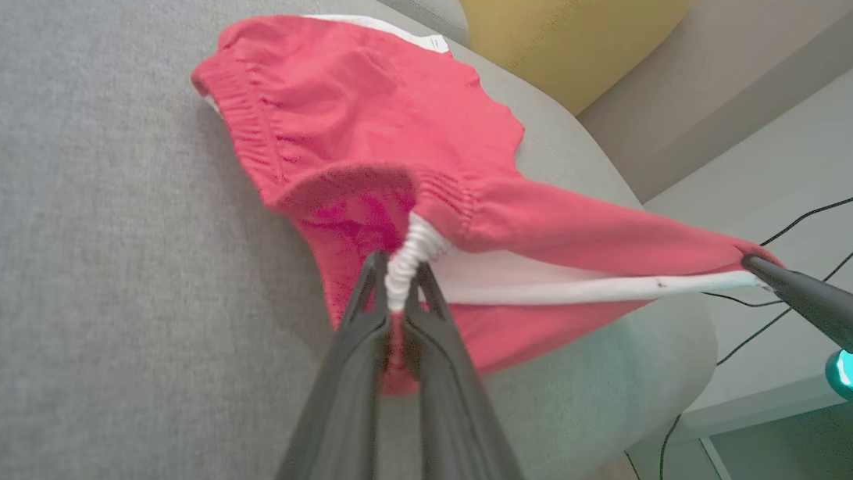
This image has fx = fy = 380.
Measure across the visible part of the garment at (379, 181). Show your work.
Physical size ≈ 20.1 cm
Opposite edges: (197, 67), (606, 323)
Size in the image = √((606 − 197)² + (323 − 67)²) = 483 px
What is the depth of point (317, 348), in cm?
16.2
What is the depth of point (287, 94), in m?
0.176
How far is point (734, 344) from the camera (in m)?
0.863
